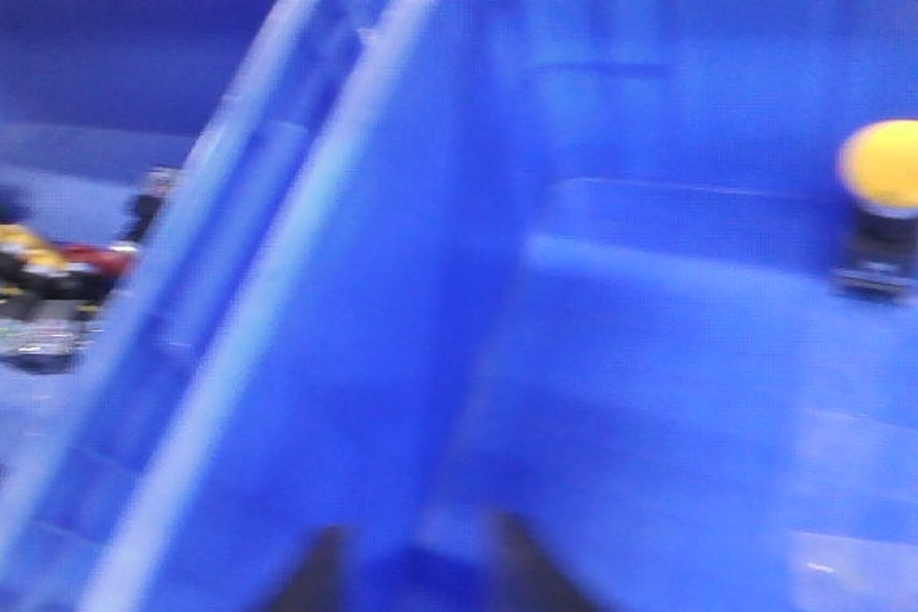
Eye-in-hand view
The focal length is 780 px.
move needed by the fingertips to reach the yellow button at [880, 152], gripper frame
17.0 cm right; 4.2 cm up; 20.2 cm forward
